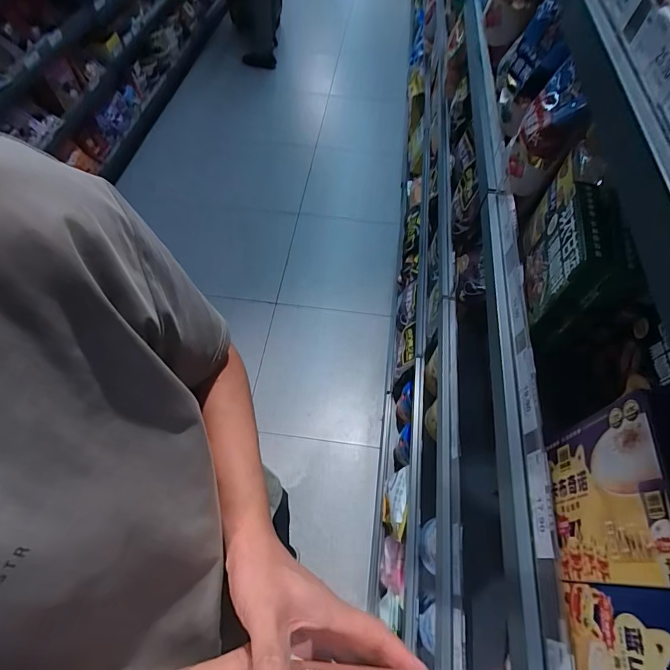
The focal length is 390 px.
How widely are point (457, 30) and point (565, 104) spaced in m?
0.76

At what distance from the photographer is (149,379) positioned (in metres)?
0.24

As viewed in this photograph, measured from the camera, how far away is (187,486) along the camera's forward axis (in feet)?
0.92

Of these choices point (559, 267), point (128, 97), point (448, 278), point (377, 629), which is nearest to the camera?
point (377, 629)

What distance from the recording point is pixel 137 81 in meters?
1.88

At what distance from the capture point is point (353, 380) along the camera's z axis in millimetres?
1620

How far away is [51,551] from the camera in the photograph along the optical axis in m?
0.20

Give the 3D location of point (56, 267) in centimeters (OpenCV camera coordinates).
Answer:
(-13.8, -3.4, 19.3)

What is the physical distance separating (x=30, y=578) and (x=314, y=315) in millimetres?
1587

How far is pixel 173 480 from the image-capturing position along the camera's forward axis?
0.27 metres

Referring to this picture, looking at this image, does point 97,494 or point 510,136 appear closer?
point 97,494

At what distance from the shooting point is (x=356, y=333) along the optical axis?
1.72 m

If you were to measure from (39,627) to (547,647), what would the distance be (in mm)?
387

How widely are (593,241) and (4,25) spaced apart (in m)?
1.90

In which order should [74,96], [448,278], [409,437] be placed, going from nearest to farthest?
1. [448,278]
2. [409,437]
3. [74,96]

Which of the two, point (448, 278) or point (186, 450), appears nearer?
point (186, 450)

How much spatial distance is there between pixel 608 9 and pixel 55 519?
1.932 feet

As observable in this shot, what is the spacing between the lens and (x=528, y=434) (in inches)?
17.08

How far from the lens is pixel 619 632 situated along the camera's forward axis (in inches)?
11.05

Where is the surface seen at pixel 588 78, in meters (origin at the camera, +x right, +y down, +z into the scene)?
(0.312, -0.315, 0.476)

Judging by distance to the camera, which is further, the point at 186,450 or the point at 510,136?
the point at 510,136

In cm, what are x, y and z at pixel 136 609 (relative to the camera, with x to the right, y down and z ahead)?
(-13.0, 17.9, 25.4)

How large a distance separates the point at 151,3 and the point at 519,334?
2.23 metres
